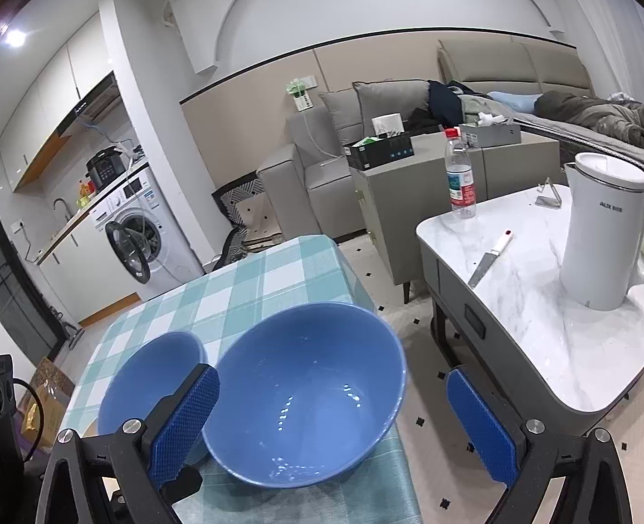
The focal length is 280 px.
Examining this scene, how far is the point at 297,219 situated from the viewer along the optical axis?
4.590 feet

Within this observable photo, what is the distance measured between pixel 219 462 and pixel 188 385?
103 mm

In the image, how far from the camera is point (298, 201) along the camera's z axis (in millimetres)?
1345

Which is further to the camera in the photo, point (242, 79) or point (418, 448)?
point (242, 79)

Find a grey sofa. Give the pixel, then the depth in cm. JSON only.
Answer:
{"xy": [320, 166], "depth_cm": 160.0}

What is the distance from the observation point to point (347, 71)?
5.398 feet

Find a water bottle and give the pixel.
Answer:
(460, 175)

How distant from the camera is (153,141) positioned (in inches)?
51.59

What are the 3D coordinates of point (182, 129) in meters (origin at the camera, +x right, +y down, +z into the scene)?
(-0.992, -0.964, 1.634)

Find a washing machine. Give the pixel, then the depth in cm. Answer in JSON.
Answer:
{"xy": [139, 244], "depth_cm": 141.8}

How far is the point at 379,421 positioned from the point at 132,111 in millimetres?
1862

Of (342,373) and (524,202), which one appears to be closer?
(342,373)

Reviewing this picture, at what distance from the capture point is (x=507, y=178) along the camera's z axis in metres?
0.693

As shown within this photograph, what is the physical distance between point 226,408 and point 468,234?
587 mm

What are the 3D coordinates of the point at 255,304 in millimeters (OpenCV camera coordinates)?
(-111, 70, 452)

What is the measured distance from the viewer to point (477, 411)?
74 millimetres

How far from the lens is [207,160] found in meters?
1.912

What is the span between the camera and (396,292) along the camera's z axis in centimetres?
103.1

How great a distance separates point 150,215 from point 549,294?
1.882 metres

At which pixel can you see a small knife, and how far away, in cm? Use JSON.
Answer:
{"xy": [490, 259], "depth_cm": 46.7}

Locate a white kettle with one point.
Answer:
(611, 230)

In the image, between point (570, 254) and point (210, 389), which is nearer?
point (210, 389)

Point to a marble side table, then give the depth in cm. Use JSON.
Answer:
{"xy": [547, 294], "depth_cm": 35.3}
